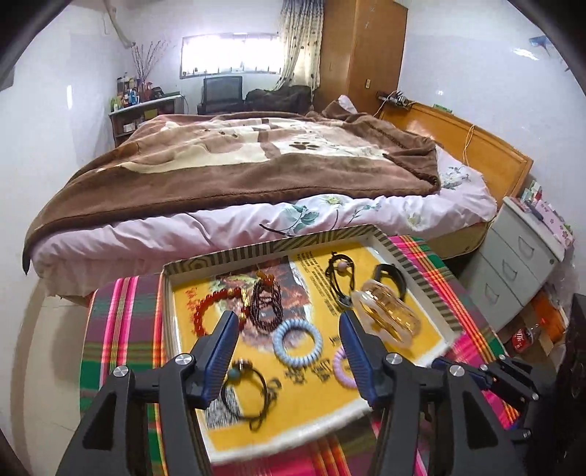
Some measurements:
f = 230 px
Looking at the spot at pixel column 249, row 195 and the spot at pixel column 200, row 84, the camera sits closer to the spot at pixel column 249, row 195.
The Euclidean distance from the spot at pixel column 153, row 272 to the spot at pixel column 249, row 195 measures two hundred ninety-five millimetres.
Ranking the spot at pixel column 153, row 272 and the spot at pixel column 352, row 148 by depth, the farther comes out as the spot at pixel column 352, row 148.
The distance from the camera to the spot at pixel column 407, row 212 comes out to six hundred twelve millimetres.
